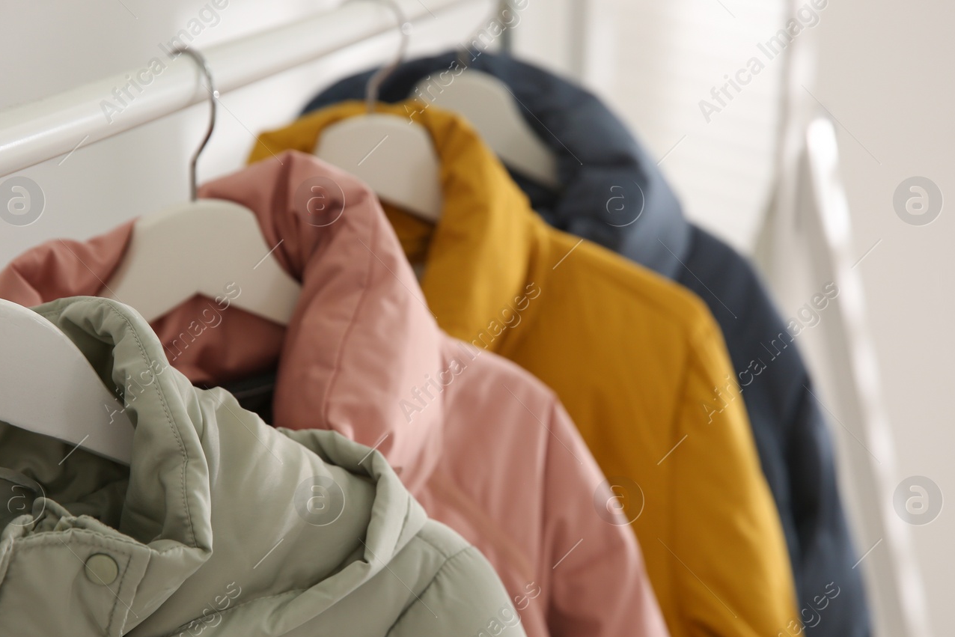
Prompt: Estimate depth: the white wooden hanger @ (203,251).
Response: about 811 mm

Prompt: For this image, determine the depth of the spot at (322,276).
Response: about 806 mm

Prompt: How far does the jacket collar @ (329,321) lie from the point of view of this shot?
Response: about 779 mm

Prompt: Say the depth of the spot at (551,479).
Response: about 866 mm

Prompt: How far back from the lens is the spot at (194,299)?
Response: about 835 mm

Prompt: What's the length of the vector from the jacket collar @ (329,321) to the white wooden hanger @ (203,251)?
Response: about 94 mm

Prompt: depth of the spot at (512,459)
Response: about 859 mm

